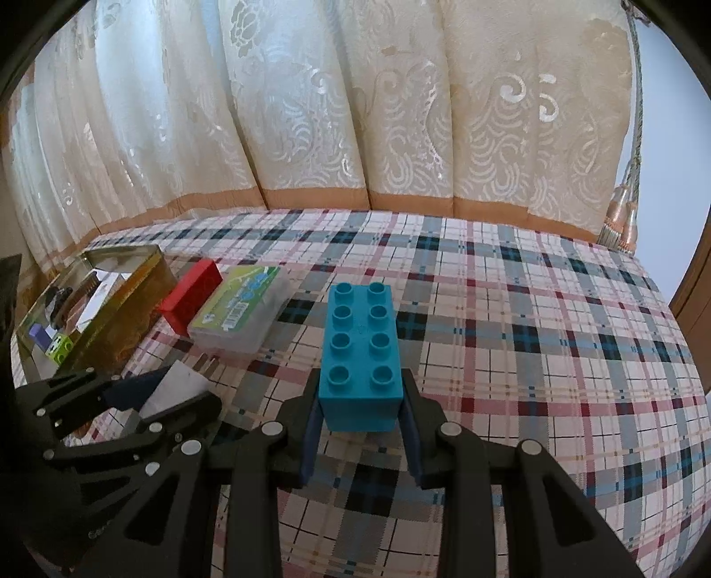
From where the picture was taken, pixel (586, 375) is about 134 mm away.
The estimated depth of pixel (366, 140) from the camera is 253 mm.
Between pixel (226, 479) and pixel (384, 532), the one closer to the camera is pixel (226, 479).
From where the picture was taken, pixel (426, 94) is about 195 mm away.
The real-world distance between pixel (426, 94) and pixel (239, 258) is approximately 253 mm.
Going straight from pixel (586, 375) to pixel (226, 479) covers 209 mm.
